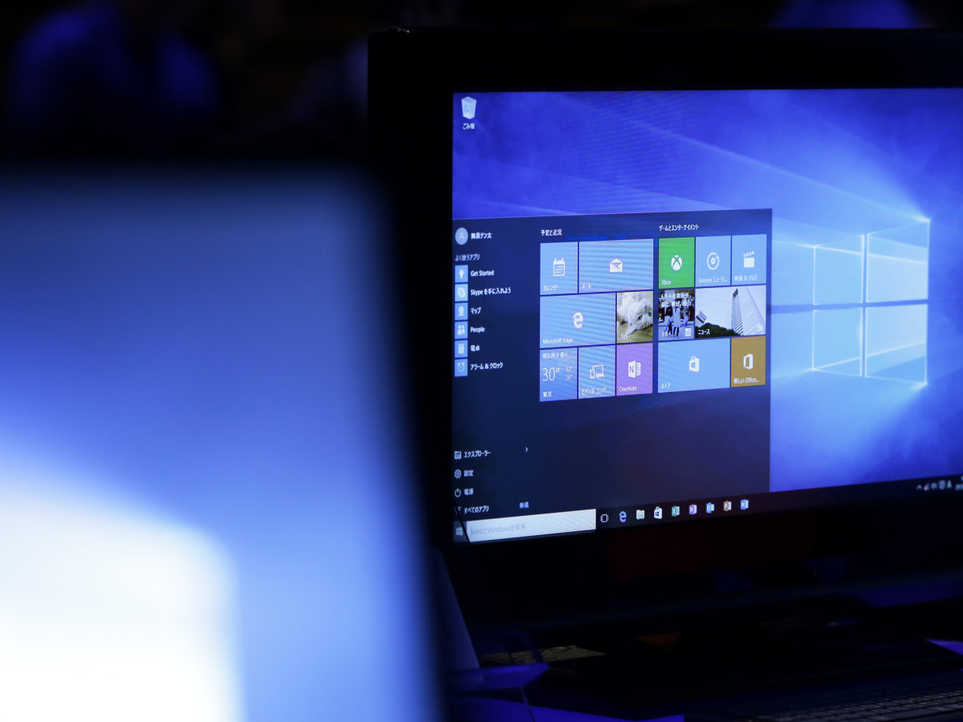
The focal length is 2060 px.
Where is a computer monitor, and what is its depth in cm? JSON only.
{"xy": [708, 317], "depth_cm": 163.3}
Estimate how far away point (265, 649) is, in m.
1.077
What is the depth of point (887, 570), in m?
1.756
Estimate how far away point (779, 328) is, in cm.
166.2
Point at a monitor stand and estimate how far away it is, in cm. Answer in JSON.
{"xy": [724, 666], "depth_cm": 167.0}
